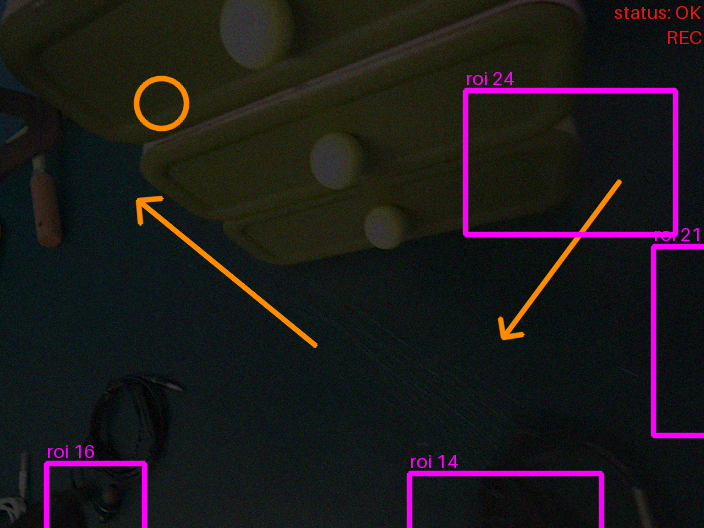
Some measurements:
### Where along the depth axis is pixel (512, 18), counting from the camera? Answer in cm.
Approximately 16.9 centimetres.

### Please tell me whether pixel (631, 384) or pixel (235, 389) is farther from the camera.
Pixel (235, 389).

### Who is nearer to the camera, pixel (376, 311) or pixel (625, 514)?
Pixel (625, 514).

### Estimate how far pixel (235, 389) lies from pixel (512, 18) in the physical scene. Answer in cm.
Approximately 26.2 centimetres.

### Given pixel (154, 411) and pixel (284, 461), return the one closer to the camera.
Pixel (284, 461).

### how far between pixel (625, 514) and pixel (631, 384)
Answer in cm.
Approximately 5.5 centimetres.

